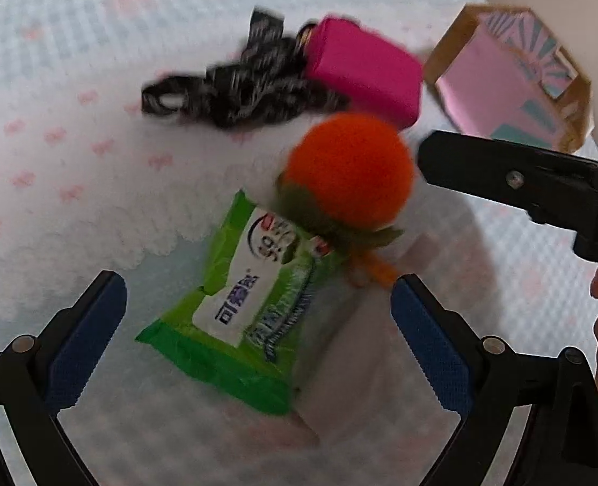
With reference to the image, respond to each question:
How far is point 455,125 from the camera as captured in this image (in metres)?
0.30

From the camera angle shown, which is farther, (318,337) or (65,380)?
(318,337)

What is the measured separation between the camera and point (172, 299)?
165 mm

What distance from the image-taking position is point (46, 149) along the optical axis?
0.541ft

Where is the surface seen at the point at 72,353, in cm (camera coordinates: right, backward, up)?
(-5.7, -6.9, -3.2)

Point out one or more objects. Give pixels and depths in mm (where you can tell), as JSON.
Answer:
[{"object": "green wipes pack", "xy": [246, 311]}, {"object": "pom-pom", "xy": [348, 171], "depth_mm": 159}]

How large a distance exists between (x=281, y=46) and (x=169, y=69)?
93 mm

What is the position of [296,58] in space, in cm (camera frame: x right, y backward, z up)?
(0.1, -20.2, 12.5)

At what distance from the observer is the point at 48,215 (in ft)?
0.51

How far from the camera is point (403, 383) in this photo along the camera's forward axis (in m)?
0.19

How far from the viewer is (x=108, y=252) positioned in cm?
16.2

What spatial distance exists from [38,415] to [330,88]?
0.24 meters

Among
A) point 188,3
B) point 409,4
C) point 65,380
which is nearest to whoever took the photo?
point 65,380

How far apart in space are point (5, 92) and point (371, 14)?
419 mm

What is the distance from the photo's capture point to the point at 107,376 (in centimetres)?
13.9

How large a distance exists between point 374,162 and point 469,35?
0.661ft

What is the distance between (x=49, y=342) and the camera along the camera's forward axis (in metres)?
0.06

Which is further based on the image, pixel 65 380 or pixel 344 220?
pixel 344 220
